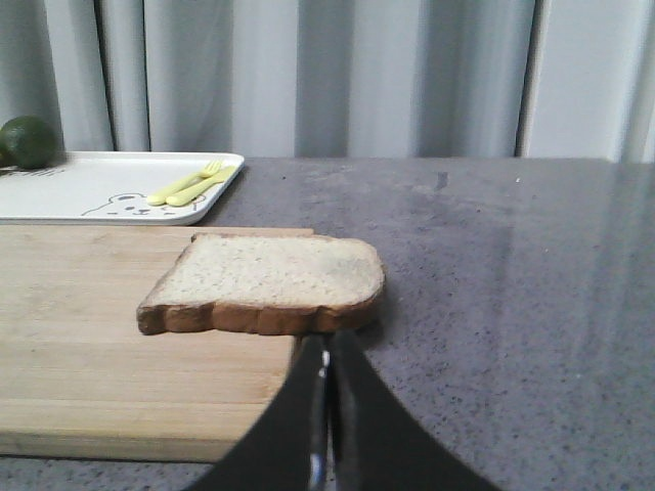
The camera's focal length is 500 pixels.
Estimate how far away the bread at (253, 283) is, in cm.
30.3
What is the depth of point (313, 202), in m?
0.558
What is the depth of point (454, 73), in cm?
74.4
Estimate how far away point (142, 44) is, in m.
0.720
